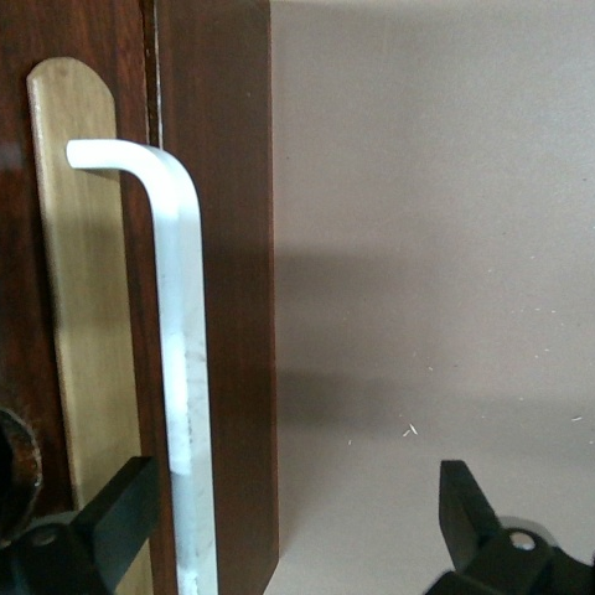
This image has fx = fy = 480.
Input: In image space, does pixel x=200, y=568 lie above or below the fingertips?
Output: below
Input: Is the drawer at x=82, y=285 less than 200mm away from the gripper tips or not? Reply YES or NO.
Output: YES
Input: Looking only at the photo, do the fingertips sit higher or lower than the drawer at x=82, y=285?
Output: lower
